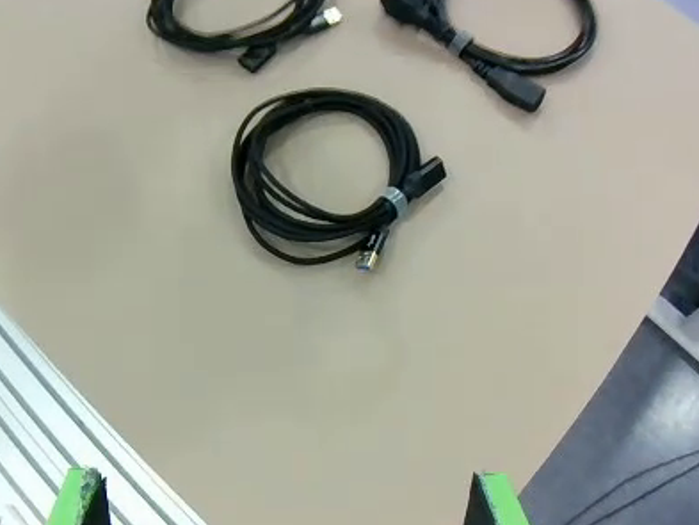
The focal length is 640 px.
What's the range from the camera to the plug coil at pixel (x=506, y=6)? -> 0.534 m
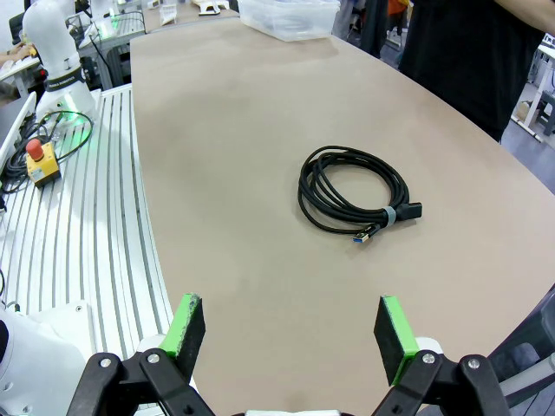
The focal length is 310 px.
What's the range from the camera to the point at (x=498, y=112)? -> 0.607 m
